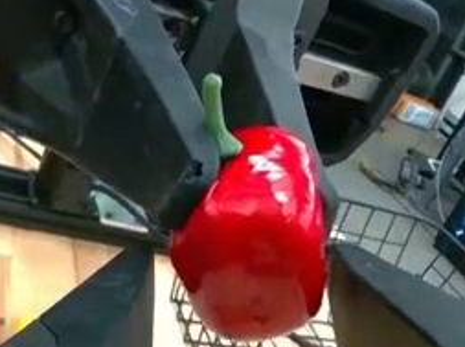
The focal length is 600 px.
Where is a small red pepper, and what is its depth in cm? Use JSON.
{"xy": [249, 257], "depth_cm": 8.9}
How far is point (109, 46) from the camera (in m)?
0.108
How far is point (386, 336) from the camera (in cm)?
8.8
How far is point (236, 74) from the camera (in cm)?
12.6
